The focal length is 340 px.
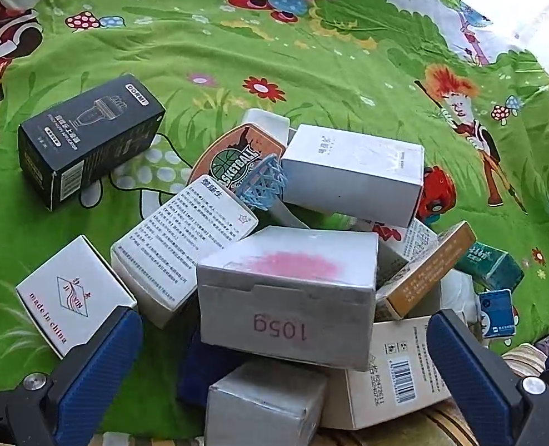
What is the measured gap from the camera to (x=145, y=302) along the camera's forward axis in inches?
5.55

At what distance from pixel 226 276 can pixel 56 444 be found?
81mm

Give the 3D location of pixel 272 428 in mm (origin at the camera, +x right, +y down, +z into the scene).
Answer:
(-1, 79, 116)

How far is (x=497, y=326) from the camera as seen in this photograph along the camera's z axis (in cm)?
18.5

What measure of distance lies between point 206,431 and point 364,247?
0.107 m

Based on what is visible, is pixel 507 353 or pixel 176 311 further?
pixel 507 353

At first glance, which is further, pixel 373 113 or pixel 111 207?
pixel 373 113

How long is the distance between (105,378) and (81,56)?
0.866 feet

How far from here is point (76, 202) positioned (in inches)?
6.97

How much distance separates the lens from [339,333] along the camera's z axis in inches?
4.38

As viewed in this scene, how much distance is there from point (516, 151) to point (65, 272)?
0.560 metres

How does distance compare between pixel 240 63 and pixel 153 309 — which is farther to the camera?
pixel 240 63

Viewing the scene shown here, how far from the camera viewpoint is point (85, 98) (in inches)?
6.33

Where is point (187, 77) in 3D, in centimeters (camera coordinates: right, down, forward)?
(-7.5, -12.3, 26.7)

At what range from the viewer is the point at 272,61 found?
32.2cm

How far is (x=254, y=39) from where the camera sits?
33.6 cm

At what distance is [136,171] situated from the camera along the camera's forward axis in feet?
0.670

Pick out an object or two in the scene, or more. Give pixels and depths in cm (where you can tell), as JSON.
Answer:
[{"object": "green cartoon-print cloth", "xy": [233, 47], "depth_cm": 31.4}, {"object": "black box", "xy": [89, 142], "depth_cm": 15.2}, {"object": "pale blue net", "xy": [262, 181]}, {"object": "white box", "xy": [357, 171], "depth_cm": 18.3}]
